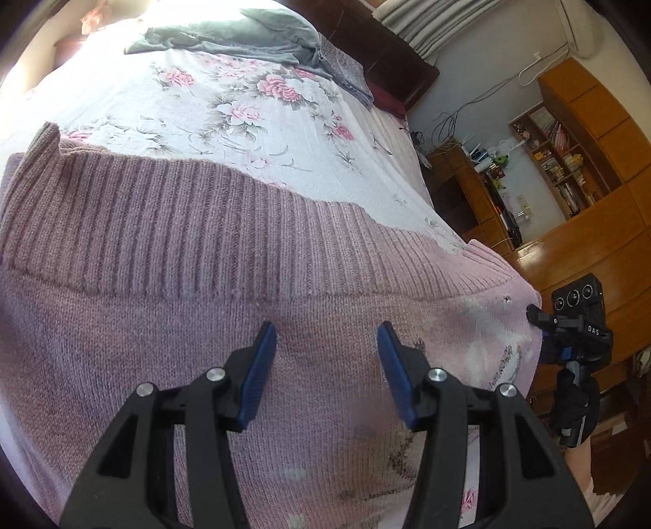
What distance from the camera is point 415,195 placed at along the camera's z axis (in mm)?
718

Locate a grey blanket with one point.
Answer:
[243, 36]

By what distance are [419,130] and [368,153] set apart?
1.506 metres

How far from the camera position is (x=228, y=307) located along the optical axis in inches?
4.84

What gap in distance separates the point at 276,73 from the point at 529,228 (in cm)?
234.4

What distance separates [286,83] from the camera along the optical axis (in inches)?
25.14

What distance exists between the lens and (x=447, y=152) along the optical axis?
1.943 m

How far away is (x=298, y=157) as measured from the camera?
50.4 centimetres

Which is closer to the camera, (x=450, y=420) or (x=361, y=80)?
(x=450, y=420)

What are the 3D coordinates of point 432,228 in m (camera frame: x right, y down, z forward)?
(0.276, -0.098, 0.608)

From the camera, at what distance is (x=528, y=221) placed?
1747mm

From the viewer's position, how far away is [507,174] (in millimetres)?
1952

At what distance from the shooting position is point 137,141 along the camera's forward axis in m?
0.256

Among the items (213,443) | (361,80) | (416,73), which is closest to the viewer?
(213,443)

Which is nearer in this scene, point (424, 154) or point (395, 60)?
point (395, 60)

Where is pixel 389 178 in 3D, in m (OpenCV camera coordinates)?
(0.191, -0.267, 0.709)

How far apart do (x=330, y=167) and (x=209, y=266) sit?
19.39 inches

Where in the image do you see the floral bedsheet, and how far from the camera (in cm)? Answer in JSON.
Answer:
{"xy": [243, 114], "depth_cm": 49.9}

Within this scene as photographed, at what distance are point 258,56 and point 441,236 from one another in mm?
847
